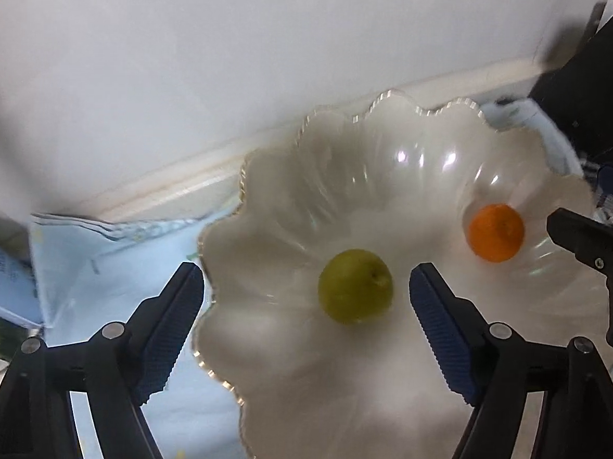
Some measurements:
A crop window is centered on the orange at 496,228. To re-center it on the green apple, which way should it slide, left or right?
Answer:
Left.
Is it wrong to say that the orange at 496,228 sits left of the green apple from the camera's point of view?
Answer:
Yes.
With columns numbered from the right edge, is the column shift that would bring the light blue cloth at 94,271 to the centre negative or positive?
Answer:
Negative.
